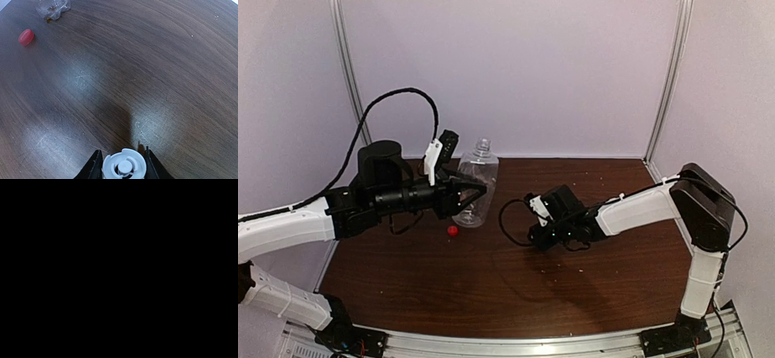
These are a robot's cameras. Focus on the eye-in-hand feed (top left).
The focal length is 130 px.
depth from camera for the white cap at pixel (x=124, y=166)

80 millimetres, roughly.

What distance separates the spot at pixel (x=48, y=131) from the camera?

Estimated at 122 millimetres.

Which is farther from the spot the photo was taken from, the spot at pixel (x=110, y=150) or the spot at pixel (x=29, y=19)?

The spot at pixel (x=29, y=19) is the more distant one.

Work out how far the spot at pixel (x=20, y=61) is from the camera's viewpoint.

Approximately 159 millimetres.

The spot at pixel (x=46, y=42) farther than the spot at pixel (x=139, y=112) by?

41 millimetres farther.

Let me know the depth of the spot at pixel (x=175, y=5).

It's 170 millimetres away.

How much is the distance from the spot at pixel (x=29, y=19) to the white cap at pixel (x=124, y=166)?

I'd say 311 millimetres.

